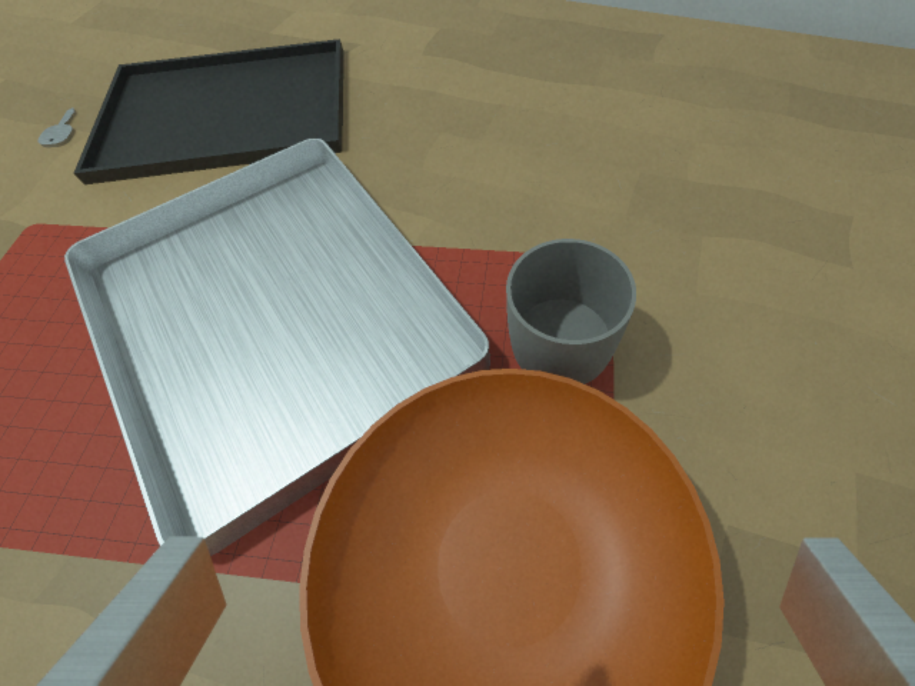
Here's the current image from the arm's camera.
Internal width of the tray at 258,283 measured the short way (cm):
19.4 centimetres
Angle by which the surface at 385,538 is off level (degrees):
36 degrees
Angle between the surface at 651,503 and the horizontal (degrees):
47 degrees
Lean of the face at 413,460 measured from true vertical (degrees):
49 degrees
